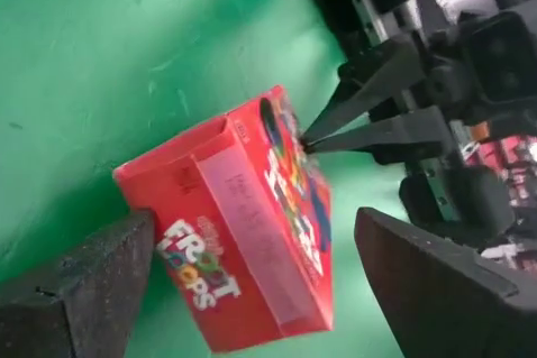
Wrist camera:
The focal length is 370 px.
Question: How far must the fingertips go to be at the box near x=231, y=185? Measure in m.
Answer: 0.015

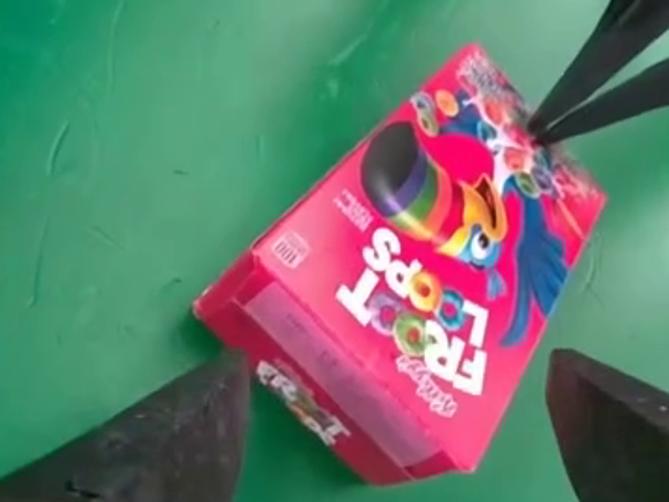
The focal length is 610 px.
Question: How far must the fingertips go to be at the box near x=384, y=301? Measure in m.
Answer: 0.028

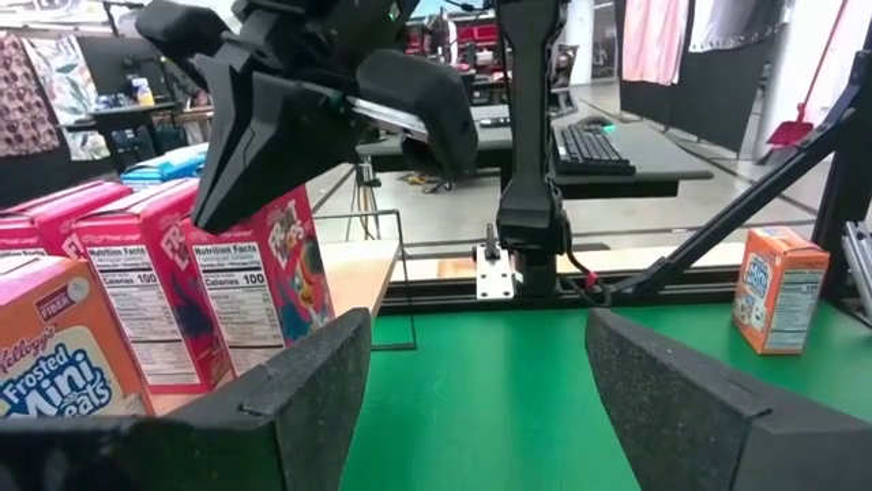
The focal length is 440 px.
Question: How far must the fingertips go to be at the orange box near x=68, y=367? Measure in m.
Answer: 0.171

